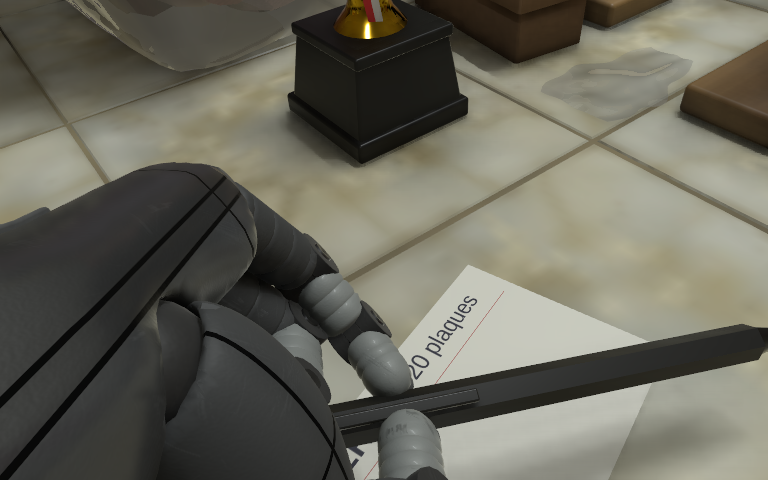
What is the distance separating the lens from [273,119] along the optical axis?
1.081 feet

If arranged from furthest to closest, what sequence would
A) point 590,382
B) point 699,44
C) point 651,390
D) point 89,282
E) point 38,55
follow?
point 38,55 → point 699,44 → point 651,390 → point 590,382 → point 89,282

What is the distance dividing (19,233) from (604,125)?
28.6 centimetres

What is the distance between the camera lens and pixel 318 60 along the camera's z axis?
0.965ft

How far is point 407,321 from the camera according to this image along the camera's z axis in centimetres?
22.0

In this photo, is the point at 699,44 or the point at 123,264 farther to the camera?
the point at 699,44

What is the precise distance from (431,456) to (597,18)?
348 millimetres

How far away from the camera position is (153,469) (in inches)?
2.67

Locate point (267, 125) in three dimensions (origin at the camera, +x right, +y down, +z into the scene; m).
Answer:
(-0.062, -0.061, 0.325)

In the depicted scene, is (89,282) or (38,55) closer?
(89,282)

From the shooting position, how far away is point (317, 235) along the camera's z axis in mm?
257

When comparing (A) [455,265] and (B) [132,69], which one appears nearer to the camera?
(A) [455,265]

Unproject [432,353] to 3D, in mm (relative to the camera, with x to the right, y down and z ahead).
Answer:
(17, 39, 208)

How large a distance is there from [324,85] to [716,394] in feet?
0.693

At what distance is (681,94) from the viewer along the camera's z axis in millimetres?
324

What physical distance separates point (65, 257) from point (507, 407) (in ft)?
0.350

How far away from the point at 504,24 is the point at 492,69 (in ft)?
0.087

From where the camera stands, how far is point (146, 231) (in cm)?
8.3

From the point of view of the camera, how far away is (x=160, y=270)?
3.12 inches

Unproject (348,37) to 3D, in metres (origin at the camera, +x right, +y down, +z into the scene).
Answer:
(-0.017, -0.094, 0.283)

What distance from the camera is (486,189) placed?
274 mm

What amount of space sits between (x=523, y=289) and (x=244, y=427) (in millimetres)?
168

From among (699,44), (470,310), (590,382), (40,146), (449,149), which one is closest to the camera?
(590,382)
